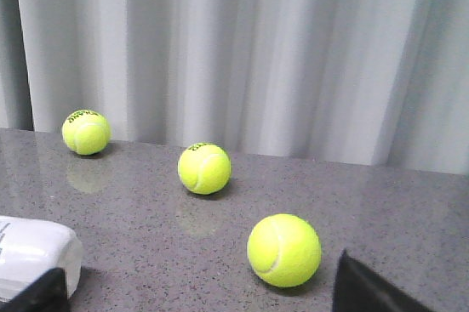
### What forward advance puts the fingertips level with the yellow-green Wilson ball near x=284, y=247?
223 mm along the approach axis.

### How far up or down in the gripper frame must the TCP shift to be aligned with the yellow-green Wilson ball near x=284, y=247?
Shift 114 mm down.

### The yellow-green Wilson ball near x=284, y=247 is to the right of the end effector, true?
yes

